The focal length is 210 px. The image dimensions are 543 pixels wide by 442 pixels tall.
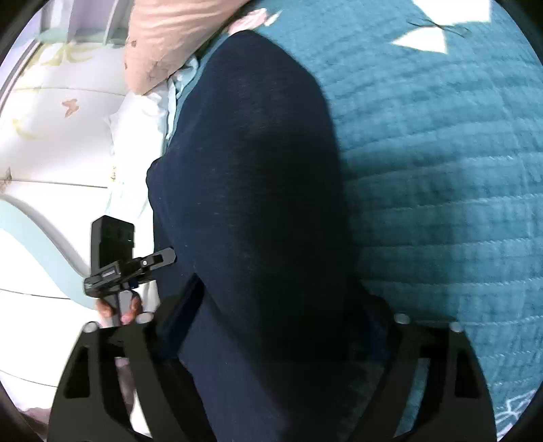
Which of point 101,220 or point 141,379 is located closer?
point 141,379

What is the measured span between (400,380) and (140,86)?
1.863ft

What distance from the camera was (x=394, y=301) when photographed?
0.081m

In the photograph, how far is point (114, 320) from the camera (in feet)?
0.758

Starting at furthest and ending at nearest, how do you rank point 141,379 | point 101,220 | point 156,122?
point 156,122, point 101,220, point 141,379

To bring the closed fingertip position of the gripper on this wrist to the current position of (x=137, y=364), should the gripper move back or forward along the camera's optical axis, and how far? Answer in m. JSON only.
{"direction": "back", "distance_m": 0.079}

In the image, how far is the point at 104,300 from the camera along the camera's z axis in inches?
9.27

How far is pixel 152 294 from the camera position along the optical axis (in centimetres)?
36.9

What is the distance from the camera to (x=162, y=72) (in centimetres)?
30.5

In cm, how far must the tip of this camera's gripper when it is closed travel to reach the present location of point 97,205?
75.3

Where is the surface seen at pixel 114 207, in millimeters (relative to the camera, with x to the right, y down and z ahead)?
(-505, -49, 538)

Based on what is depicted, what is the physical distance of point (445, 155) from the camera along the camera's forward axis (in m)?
0.062

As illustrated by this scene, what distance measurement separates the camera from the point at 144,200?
1.286 ft

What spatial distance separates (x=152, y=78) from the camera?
12.32 inches

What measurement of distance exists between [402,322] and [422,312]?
0.012 m

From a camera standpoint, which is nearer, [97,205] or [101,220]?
[101,220]

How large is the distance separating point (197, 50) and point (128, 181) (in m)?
0.360

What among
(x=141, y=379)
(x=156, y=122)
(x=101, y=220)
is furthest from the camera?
(x=156, y=122)

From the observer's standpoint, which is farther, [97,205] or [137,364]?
[97,205]

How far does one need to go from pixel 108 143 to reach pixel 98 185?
0.522 ft

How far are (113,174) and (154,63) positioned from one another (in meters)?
0.492

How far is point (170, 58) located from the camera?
267 mm

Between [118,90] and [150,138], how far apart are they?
477 mm

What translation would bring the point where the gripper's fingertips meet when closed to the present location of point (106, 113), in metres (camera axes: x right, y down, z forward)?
(-0.620, -0.446, 0.398)

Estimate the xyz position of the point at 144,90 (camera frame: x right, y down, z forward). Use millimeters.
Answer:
(-288, -301, 343)

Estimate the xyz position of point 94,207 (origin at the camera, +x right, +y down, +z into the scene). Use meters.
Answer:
(-0.620, -0.052, 0.545)
